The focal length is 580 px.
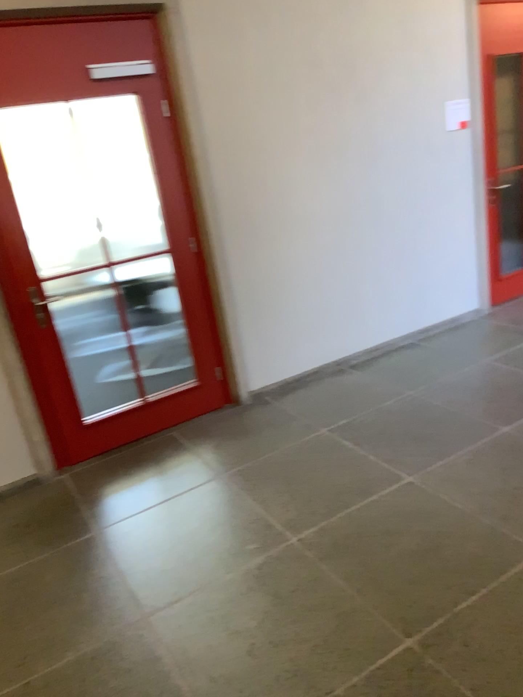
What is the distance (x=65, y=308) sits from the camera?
3.22 metres

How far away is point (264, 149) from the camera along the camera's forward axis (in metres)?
3.62

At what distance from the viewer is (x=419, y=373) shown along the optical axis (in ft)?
12.8

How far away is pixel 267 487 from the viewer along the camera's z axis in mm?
2887

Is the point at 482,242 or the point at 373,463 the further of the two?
the point at 482,242

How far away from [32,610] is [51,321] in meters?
1.50

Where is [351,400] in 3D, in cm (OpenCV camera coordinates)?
(58, 38, 367)

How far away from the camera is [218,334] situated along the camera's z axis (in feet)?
12.4

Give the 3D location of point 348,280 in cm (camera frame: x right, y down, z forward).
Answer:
(64, -44, 417)

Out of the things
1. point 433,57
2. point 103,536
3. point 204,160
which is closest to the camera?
point 103,536

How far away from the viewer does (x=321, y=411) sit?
3600mm

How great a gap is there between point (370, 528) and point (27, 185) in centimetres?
241

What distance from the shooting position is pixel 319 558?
233 centimetres

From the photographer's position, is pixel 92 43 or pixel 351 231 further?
pixel 351 231

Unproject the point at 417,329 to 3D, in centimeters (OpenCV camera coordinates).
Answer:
(123, -9, 452)

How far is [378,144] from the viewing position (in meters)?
4.07

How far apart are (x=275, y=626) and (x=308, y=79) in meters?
3.15

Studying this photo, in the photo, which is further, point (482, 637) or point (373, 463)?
point (373, 463)

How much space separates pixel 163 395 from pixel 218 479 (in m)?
0.86

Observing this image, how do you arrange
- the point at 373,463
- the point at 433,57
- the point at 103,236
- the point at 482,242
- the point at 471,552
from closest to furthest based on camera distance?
the point at 471,552 < the point at 373,463 < the point at 103,236 < the point at 433,57 < the point at 482,242

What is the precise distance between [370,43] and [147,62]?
5.00 feet

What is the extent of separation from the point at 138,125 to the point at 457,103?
2400mm

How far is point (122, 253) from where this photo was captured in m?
3.32
